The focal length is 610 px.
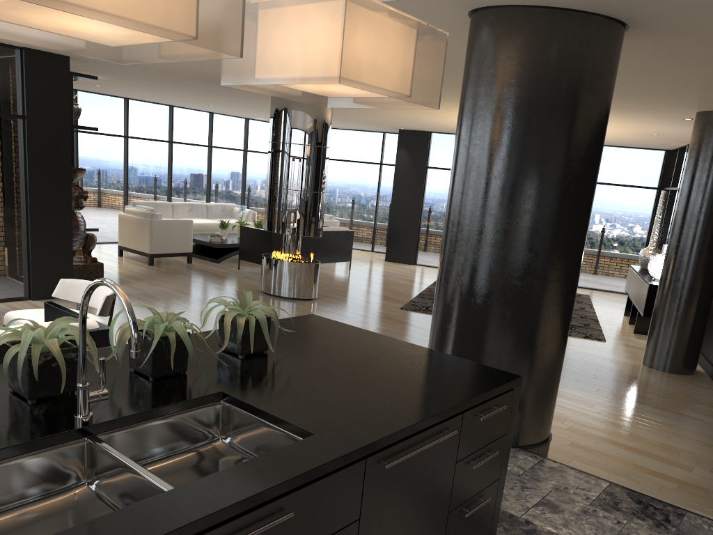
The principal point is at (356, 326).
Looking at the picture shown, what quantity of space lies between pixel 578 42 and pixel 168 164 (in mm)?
10765

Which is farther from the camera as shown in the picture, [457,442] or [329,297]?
[329,297]

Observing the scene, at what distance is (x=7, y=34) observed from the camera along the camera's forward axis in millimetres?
1579

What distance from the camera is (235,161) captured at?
13.9 metres

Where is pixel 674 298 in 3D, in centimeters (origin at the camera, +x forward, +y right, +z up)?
(659, 341, 30)

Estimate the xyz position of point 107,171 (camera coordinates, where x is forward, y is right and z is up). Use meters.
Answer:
(11.66, -4.72, 2.95)

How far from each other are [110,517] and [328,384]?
1.01m

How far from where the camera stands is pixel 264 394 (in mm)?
2011

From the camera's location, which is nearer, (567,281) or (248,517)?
(248,517)

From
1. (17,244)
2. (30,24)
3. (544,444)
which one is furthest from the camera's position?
(17,244)

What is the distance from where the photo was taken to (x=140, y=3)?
128 centimetres

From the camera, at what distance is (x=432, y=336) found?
389 centimetres

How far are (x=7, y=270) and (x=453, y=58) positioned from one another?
5.36 metres

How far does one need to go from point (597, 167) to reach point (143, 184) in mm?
10550

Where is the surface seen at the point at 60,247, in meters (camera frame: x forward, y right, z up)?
(7.24, -3.48, 0.93)

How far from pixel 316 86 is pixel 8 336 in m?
1.26

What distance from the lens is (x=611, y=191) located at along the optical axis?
11696 millimetres

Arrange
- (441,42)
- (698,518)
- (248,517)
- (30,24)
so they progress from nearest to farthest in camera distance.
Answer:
1. (248,517)
2. (30,24)
3. (441,42)
4. (698,518)

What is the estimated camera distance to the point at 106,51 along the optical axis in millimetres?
1780

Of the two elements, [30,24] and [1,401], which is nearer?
[30,24]

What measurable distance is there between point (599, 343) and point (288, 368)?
6.44 metres

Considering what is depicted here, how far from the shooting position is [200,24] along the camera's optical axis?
4.59 ft

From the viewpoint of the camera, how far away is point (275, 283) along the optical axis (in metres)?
8.54
